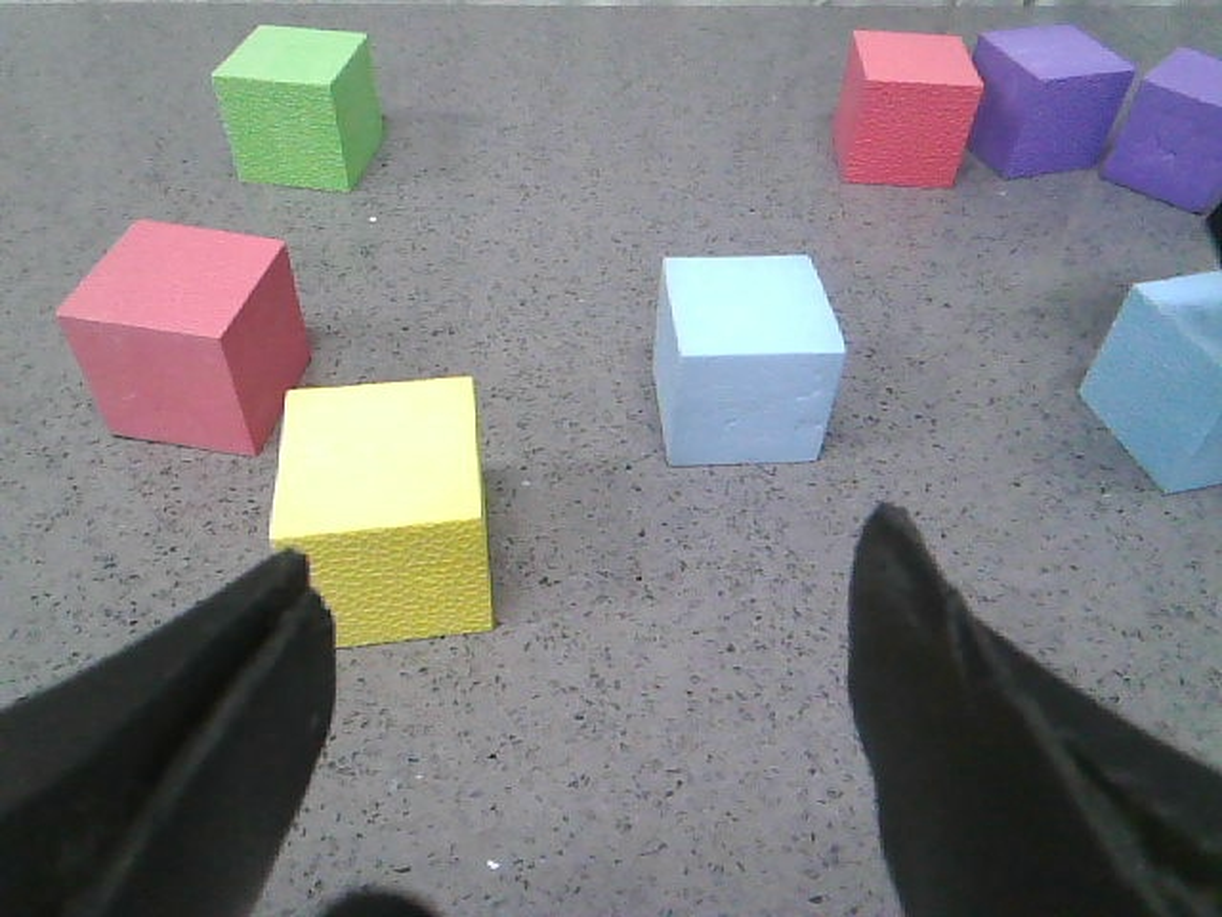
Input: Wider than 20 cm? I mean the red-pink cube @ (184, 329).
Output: no
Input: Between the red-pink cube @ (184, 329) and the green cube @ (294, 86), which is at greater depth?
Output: the green cube
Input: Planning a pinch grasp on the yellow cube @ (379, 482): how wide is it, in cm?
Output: around 6.0 cm
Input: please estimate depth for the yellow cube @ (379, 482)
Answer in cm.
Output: around 28.1 cm
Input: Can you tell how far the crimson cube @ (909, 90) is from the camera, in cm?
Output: around 48.5 cm
